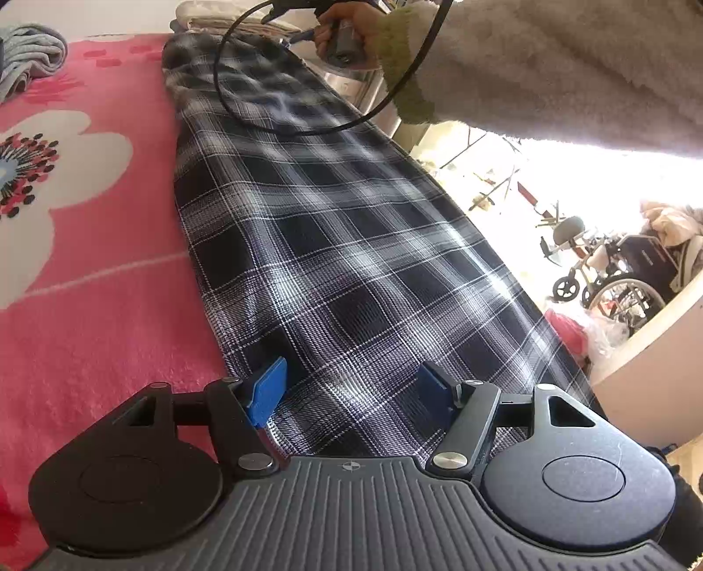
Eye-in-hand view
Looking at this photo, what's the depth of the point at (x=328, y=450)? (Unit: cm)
About 12.9cm.
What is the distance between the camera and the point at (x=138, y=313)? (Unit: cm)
About 13.7cm.
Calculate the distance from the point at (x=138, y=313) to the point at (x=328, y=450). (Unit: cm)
About 11.1cm.
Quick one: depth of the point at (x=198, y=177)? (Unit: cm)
About 19.0cm.
